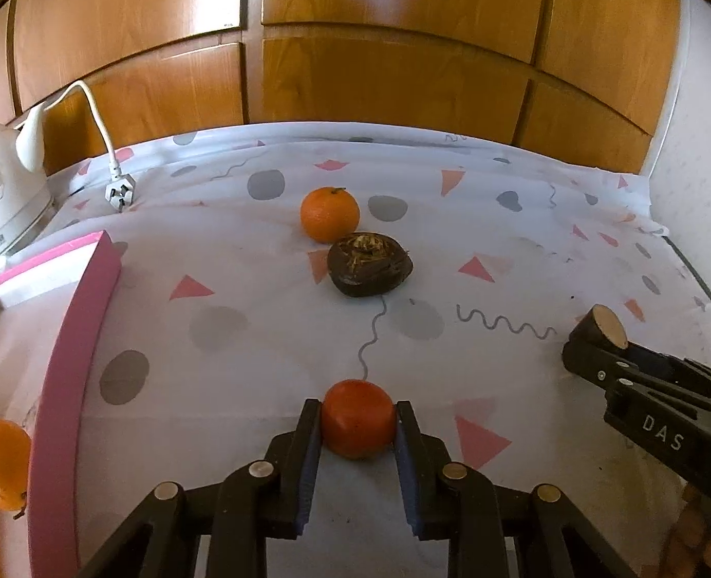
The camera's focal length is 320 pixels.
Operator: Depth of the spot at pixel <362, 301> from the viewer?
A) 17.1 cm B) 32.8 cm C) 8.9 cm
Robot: A) 17.1 cm
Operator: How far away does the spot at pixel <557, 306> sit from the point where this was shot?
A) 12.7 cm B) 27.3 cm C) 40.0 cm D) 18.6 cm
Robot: D) 18.6 cm
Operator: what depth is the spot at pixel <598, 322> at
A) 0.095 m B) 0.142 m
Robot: B) 0.142 m
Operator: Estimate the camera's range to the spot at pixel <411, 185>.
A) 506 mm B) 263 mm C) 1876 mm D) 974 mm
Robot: B) 263 mm
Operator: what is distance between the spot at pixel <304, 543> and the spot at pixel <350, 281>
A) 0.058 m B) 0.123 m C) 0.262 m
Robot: B) 0.123 m
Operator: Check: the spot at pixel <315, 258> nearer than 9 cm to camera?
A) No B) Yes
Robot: A) No
